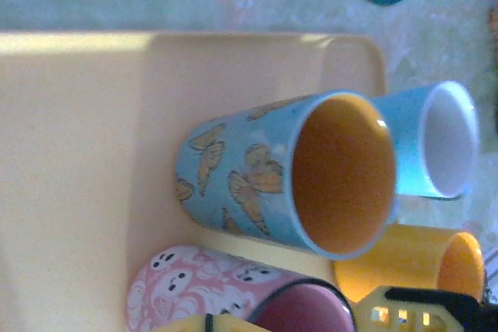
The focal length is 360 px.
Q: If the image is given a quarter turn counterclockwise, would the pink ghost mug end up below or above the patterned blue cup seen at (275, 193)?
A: below
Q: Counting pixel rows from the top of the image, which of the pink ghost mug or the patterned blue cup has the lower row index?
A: the patterned blue cup
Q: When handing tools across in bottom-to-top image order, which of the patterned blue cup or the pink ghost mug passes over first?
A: the pink ghost mug
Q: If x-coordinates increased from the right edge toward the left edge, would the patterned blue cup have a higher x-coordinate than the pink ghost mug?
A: no
